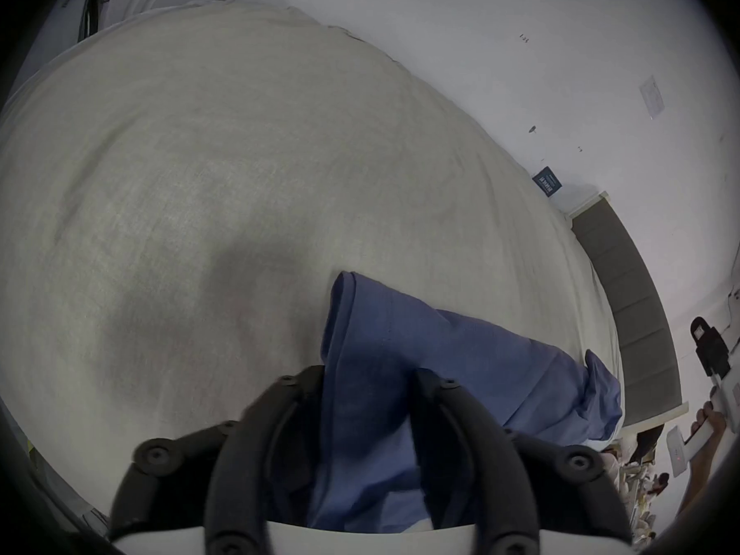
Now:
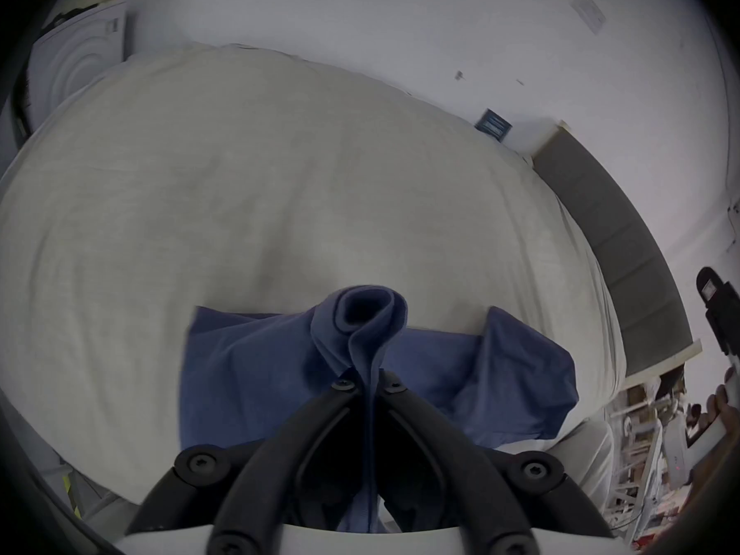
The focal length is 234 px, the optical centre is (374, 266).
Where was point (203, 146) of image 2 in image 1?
[384, 128]
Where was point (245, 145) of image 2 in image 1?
[423, 149]
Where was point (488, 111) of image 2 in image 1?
[546, 168]
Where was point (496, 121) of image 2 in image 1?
[550, 178]
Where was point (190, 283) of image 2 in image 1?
[428, 285]
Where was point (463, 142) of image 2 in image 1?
[535, 197]
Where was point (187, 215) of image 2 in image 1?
[402, 202]
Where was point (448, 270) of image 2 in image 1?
[551, 311]
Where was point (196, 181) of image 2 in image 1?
[396, 166]
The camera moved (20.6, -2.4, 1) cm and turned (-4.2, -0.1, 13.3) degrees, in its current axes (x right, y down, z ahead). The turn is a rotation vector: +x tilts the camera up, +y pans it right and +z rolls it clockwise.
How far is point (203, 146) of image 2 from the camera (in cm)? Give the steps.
In image 1: (384, 128)
Lens distortion: too large to triangulate
Depth by eye ≈ 23.8 cm
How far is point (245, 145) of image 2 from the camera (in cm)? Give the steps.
In image 1: (423, 149)
Lens distortion: too large to triangulate
Depth by eye ≈ 26.9 cm
